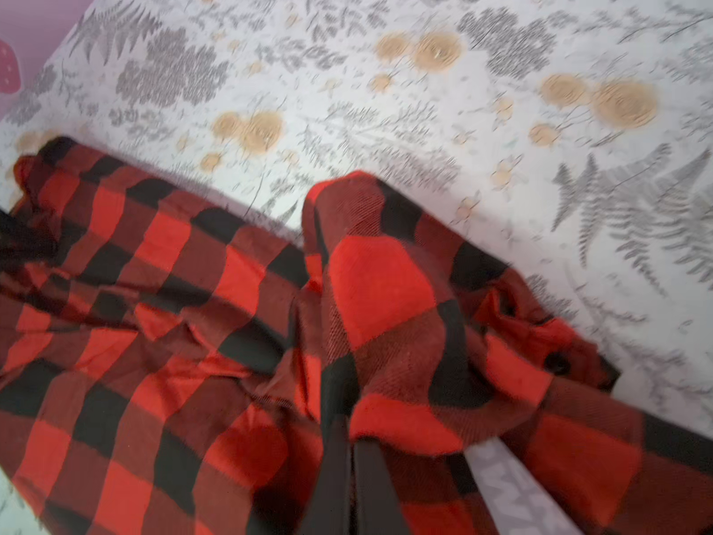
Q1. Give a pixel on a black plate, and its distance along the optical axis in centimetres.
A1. Black plate not found

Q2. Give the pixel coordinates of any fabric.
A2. (207,324)

